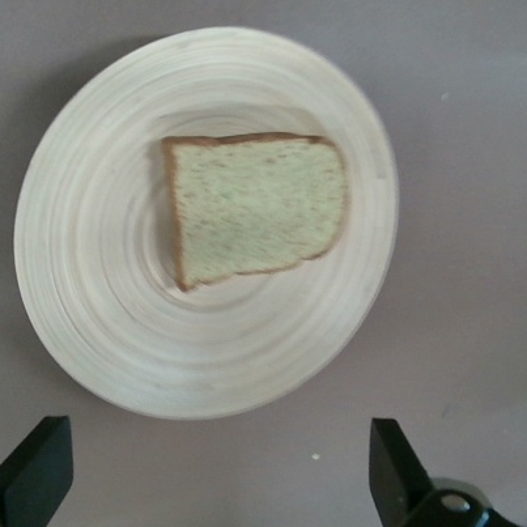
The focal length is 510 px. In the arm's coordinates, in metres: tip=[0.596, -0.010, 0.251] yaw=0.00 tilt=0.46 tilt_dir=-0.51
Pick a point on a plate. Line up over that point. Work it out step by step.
Plate: pixel (217, 349)
Going straight down, the gripper lands at: (108, 253)
Offset right in the picture ~ 0.083 m
Offset up in the picture ~ -0.100 m
Picture right, in the arm's axes = (cos(yaw), sin(yaw)) = (cos(0.00), sin(0.00)) = (1.000, 0.000)
Picture up, in the arm's axes = (-sin(yaw), cos(yaw)) = (0.000, 1.000)
Move = offset right * picture right + offset up * picture up = 0.083 * (1.000, 0.000) + (-0.100) * (0.000, 1.000) = (0.083, -0.100) m
Target = tip + move = (0.596, -0.010) + (0.083, -0.100) = (0.679, -0.110) m
Distance to move = sqrt(0.083**2 + (-0.100)**2) = 0.130 m
Lined up before the move (within 0.02 m)? 0.130 >= 0.02, so no
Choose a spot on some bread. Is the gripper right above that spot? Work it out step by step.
Bread: pixel (258, 199)
Going straight down, the gripper lands at: (108, 253)
Offset right in the picture ~ 0.114 m
Offset up in the picture ~ 0.032 m
Picture right, in the arm's axes = (cos(yaw), sin(yaw)) = (cos(0.00), sin(0.00)) = (1.000, 0.000)
Picture up, in the arm's axes = (-sin(yaw), cos(yaw)) = (0.000, 1.000)
Move = offset right * picture right + offset up * picture up = 0.114 * (1.000, 0.000) + 0.032 * (0.000, 1.000) = (0.114, 0.032) m
Target = tip + move = (0.596, -0.010) + (0.114, 0.032) = (0.710, 0.022) m
Distance to move = sqrt(0.114**2 + 0.032**2) = 0.118 m
Lined up (within 0.02 m)? 0.118 >= 0.02, so no
